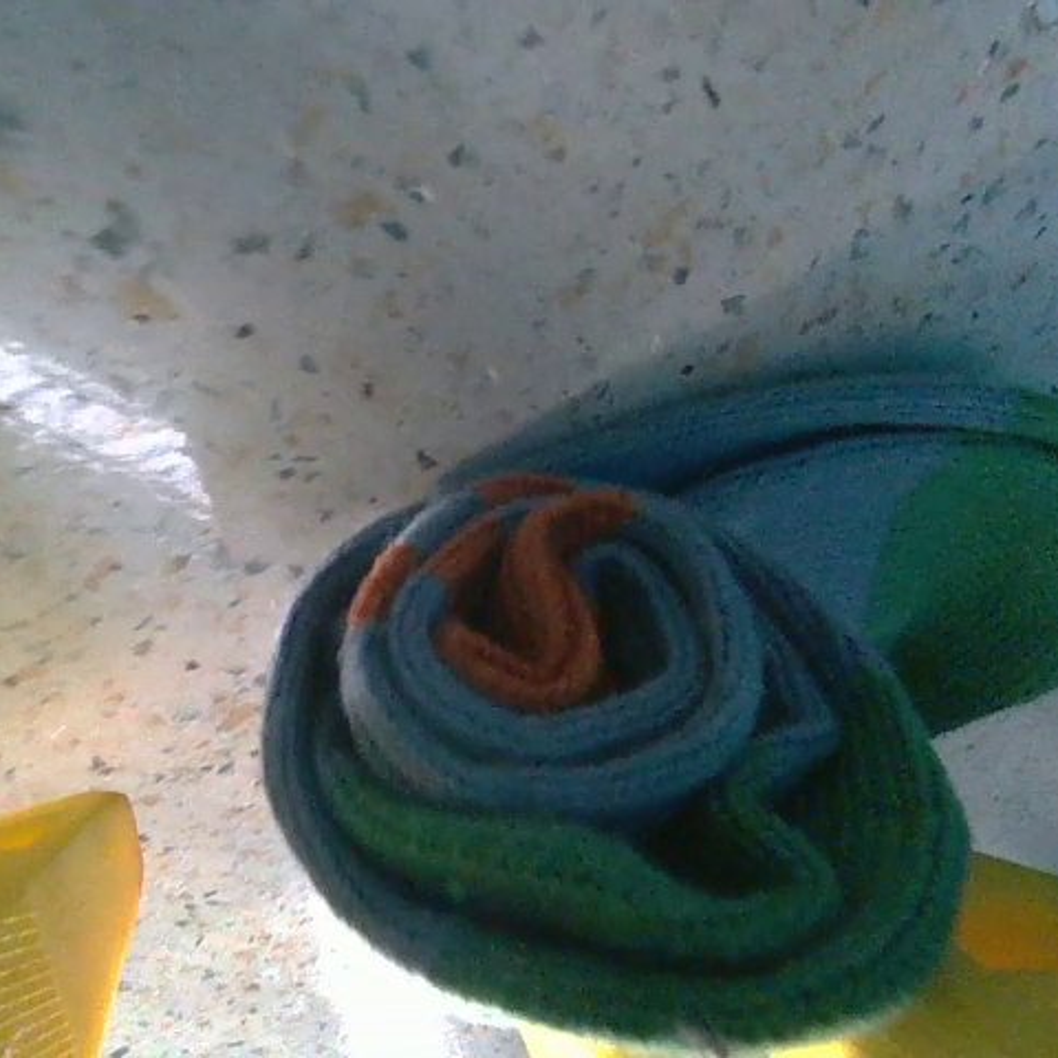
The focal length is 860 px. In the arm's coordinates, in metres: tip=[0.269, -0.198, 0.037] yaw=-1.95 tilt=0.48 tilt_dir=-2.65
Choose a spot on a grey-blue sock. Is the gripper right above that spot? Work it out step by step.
Grey-blue sock: at (598, 774)
Going straight down, the gripper lands at: (355, 651)
Gap right in the picture ≈ 0.010 m
Gap up in the picture ≈ 0.027 m (measured in the arm's xy plane; from this camera angle, the point appears below the landing spot)
Picture right, in the arm's axes = (cos(yaw), sin(yaw)) = (cos(-1.95), sin(-1.95)) = (-0.370, -0.929)
Picture up, in the arm's axes = (-sin(yaw), cos(yaw)) = (0.929, -0.370)
Move = gap right × picture right + gap up × picture up = 0.010 × (-0.370, -0.929) + 0.027 × (0.929, -0.370) = (0.021, -0.019) m
Goal = tip + move = (0.269, -0.198) + (0.021, -0.019) = (0.290, -0.217) m
Distance to move = √(0.021² + (-0.019)²) = 0.028 m
Lined up (within 0.02 m)? 0.028 ≥ 0.02, so no
